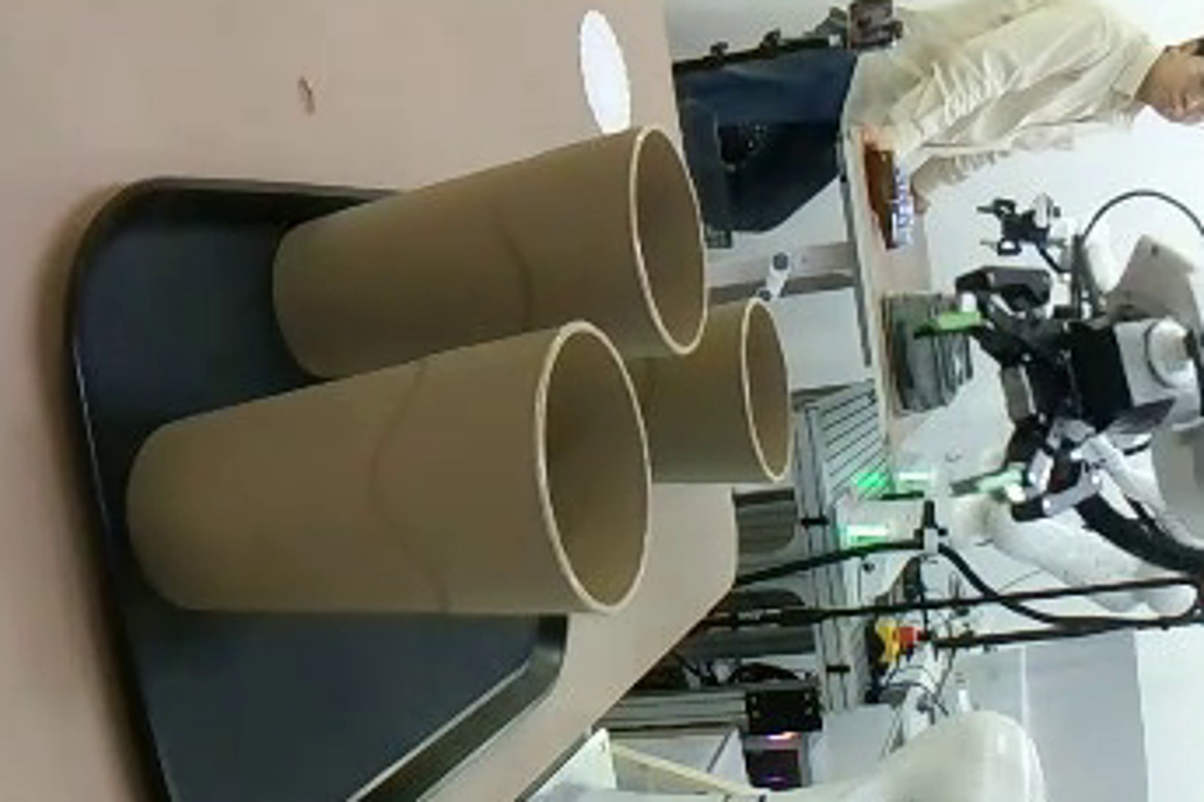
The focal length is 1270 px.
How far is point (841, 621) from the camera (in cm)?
250.7
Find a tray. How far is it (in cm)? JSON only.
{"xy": [299, 733], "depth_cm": 48.3}
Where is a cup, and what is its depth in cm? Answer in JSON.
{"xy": [579, 232], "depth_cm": 42.5}
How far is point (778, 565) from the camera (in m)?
2.427
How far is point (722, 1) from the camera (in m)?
3.340
